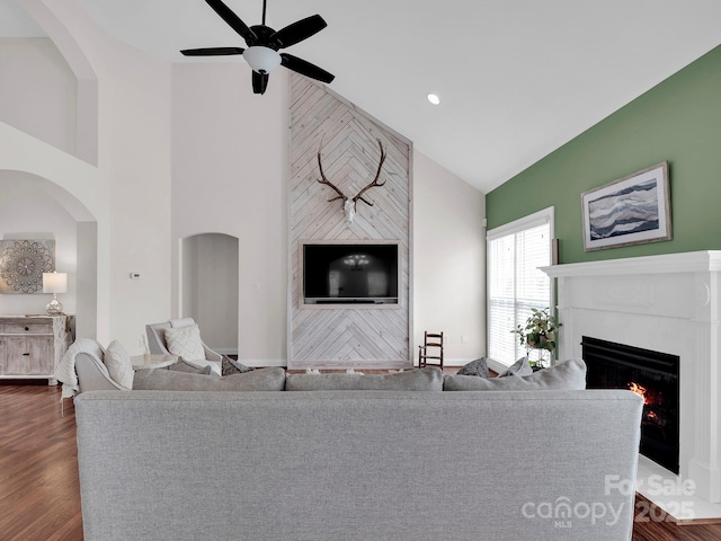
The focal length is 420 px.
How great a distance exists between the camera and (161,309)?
239 inches

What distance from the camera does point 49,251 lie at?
5.64 metres

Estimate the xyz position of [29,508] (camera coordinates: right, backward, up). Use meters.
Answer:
(-1.89, -2.43, -1.36)

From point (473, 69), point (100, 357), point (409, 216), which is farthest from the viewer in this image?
point (409, 216)

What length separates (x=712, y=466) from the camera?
7.74 feet

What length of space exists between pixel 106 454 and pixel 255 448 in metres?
0.60

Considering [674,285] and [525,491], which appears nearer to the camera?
[525,491]

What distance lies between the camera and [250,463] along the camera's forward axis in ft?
5.58

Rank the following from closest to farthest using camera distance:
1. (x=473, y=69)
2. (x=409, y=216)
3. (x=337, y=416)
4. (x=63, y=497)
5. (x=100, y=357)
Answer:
1. (x=337, y=416)
2. (x=63, y=497)
3. (x=100, y=357)
4. (x=473, y=69)
5. (x=409, y=216)

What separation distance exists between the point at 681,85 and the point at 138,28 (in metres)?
5.87

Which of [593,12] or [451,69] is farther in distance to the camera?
[451,69]

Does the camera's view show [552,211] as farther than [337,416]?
Yes

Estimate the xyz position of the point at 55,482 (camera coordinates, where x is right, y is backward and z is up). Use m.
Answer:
(-1.98, -2.75, -1.38)

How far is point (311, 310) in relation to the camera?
6.30m

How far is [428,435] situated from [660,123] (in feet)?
8.80

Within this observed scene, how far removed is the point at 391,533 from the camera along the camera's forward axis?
171 cm

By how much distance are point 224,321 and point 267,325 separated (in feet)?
4.73

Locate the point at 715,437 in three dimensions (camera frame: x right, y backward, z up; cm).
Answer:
(198, -237, -93)

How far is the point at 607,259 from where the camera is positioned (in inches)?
135

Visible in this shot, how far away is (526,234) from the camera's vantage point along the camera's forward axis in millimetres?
5086

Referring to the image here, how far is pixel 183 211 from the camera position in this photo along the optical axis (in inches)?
248

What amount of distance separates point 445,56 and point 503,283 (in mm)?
3092

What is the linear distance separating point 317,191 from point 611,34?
4.25 metres
